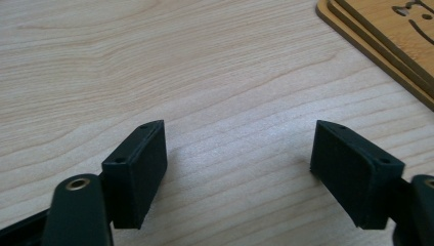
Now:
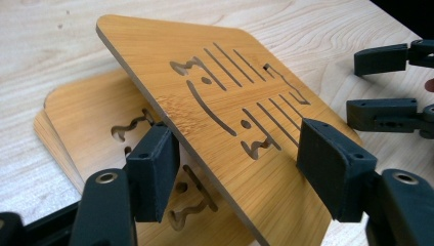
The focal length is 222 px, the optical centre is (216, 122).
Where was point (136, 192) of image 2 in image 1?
on the gripper
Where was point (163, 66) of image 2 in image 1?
moved
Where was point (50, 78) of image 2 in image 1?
out of view
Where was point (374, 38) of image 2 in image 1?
out of view
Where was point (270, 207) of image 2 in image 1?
out of view
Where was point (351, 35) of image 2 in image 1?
out of view
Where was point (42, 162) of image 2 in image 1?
[328, 31]
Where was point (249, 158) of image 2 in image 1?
out of view
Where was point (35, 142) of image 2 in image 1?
[318, 20]
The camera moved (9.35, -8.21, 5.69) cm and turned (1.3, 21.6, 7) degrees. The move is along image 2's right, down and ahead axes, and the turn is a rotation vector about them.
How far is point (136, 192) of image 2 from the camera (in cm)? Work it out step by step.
Same point in image 1: it moves with the camera, so can't triangulate
Depth by eye: about 6.6 cm
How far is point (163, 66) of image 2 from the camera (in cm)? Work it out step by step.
Same point in image 1: it moved, so can't triangulate
Depth by eye: about 9.9 cm
